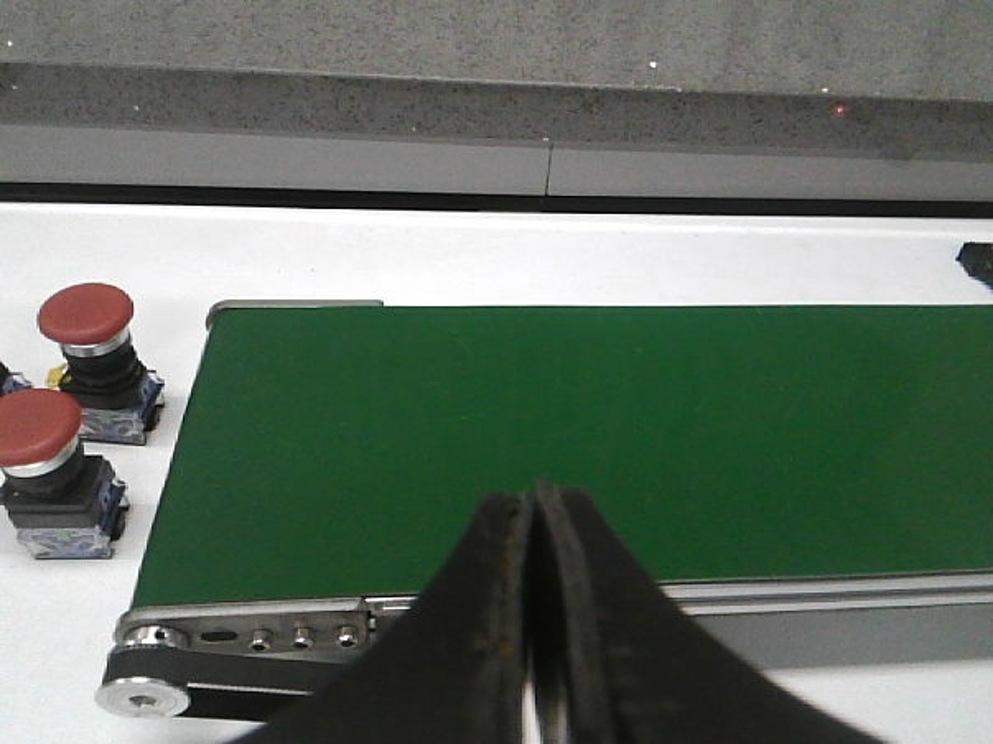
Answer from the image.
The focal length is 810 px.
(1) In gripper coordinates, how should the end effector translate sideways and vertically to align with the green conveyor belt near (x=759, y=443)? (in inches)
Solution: right 4.0 / down 3.2
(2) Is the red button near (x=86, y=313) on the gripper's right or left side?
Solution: left
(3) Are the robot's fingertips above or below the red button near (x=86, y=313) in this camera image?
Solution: below
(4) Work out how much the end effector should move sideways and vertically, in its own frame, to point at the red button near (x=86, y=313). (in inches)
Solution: left 7.4 / down 1.3
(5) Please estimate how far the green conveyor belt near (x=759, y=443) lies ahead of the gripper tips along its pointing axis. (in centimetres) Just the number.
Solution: 21.0
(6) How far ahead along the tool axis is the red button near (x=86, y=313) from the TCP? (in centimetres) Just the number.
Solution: 24.8
